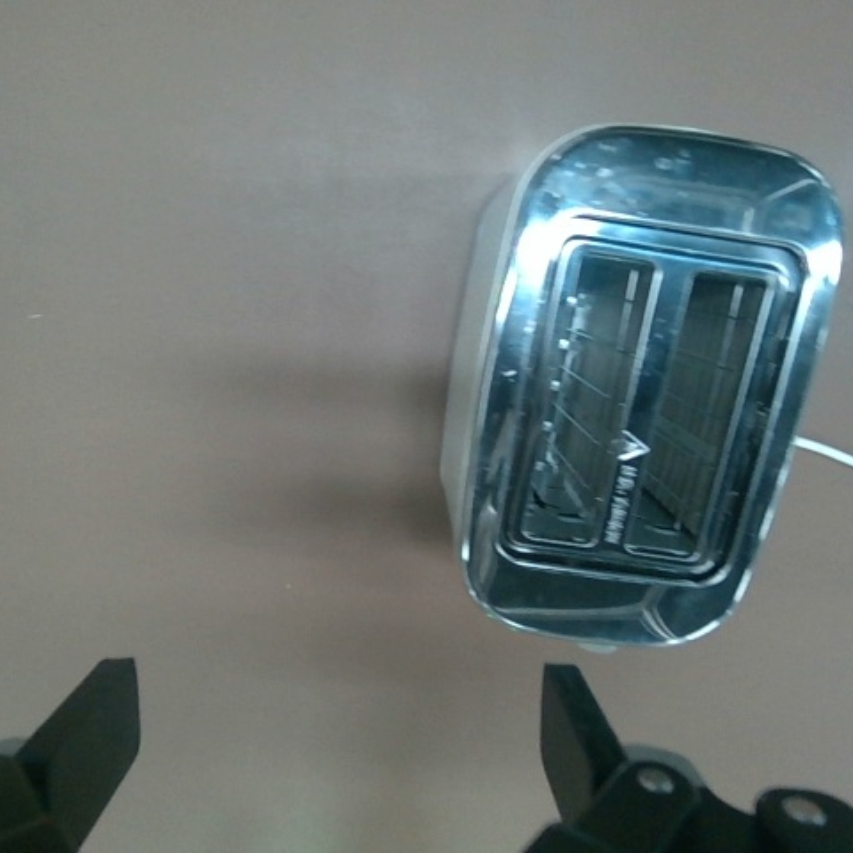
Check whether the silver toaster sits less than 100 millimetres away from the jaw tips.
(a) No
(b) Yes
(a) No
